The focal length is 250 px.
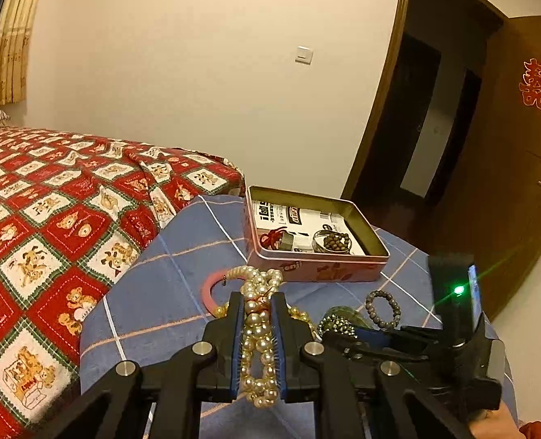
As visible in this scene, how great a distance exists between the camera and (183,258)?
28.0 centimetres

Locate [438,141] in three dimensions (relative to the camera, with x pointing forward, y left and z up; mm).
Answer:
(2569, -2160, 1020)

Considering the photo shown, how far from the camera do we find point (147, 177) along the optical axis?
0.410 meters

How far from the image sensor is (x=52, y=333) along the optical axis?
0.152 metres

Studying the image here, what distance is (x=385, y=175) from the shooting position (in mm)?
2918

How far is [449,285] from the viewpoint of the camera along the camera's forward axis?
0.399 feet

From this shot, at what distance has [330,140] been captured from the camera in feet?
4.476

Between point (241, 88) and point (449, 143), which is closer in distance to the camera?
point (241, 88)

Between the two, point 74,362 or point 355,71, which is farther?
point 355,71

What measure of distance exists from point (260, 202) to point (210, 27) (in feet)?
4.480

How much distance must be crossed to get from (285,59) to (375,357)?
1.428 meters

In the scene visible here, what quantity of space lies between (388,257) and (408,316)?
0.296 feet

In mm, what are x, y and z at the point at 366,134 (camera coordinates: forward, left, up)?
(1307, -549, 493)

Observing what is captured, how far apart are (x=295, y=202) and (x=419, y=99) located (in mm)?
3010

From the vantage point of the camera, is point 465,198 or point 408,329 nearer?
point 408,329

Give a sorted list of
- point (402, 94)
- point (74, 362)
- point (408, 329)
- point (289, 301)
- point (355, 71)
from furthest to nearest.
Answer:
1. point (402, 94)
2. point (355, 71)
3. point (289, 301)
4. point (408, 329)
5. point (74, 362)

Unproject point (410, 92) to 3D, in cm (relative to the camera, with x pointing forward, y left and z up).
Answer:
(237.9, -169.1, 153.0)

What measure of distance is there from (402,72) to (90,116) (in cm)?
320.4

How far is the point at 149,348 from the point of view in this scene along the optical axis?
0.175 metres

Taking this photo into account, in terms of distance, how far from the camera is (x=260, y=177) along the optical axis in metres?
1.543

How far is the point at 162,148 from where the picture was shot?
662 millimetres

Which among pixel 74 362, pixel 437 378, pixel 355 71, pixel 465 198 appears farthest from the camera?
pixel 465 198

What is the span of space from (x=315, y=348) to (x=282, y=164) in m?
1.456
